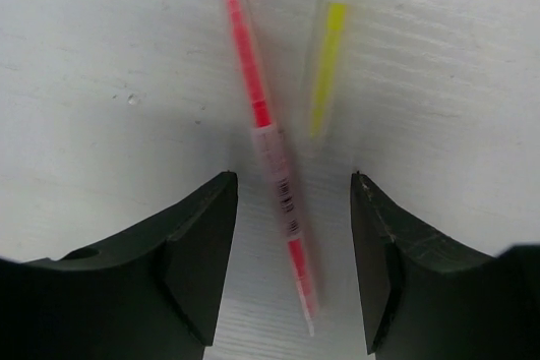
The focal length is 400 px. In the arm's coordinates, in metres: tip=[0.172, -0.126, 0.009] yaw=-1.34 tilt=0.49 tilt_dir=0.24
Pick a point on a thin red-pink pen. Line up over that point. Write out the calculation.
Thin red-pink pen: pixel (265, 132)
Going straight down, the gripper lands at: (292, 179)
Gap right in the picture ≈ -0.010 m
Gap up in the picture ≈ 0.019 m
Picture right, in the arm's axes = (cos(yaw), sin(yaw)) = (cos(-1.34), sin(-1.34)) = (0.229, -0.973)
Picture up, in the arm's axes = (-sin(yaw), cos(yaw)) = (0.973, 0.229)
Move = gap right × picture right + gap up × picture up = -0.010 × (0.229, -0.973) + 0.019 × (0.973, 0.229) = (0.016, 0.014) m
Target = tip + move = (0.172, -0.126) + (0.016, 0.014) = (0.188, -0.112) m
Length of the move = √(0.016² + 0.014²) = 0.021 m
Lined up before the move (within 0.02 m)? 0.021 ≥ 0.02, so no
